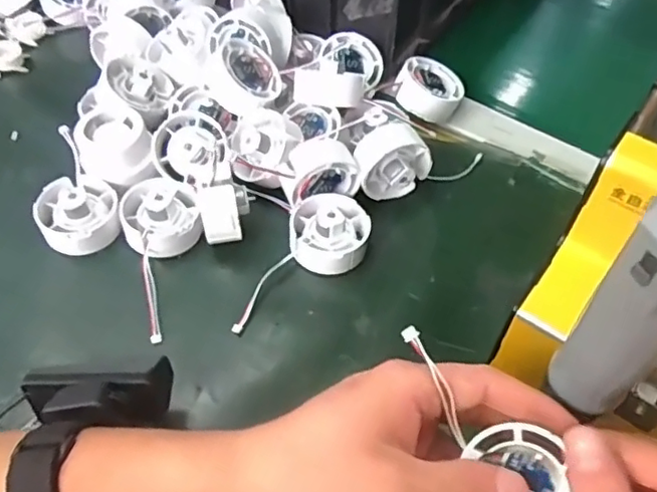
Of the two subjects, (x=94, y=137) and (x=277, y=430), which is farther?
(x=94, y=137)

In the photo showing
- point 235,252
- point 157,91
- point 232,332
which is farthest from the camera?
point 157,91

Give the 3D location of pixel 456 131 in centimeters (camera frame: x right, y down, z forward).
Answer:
(10.6, -9.5, 50.2)

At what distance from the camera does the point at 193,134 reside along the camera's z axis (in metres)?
0.453

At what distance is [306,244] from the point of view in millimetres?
415

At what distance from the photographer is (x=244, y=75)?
44.7 centimetres

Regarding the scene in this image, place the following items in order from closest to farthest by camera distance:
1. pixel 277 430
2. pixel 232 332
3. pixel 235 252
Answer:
pixel 277 430, pixel 232 332, pixel 235 252

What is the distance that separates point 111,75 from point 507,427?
1.228 feet

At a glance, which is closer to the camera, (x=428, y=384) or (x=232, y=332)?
(x=428, y=384)

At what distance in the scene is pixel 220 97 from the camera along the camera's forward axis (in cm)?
46.4

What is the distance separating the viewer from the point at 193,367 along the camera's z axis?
0.380 metres

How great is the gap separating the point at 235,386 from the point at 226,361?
0.017 meters

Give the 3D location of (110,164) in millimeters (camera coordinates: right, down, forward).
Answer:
(-156, -58, 432)

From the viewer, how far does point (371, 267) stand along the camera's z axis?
41.7 cm

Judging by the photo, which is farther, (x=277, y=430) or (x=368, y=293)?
(x=368, y=293)

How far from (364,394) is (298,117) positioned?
0.883 ft

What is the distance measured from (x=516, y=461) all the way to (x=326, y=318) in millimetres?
168

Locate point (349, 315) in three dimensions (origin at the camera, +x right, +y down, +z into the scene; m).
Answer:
(0.014, 0.046, 0.398)

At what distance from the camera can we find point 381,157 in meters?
0.430

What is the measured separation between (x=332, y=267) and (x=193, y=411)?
0.129m

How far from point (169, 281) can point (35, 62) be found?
29.2 cm

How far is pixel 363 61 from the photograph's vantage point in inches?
20.10

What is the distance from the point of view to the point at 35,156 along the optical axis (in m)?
0.499
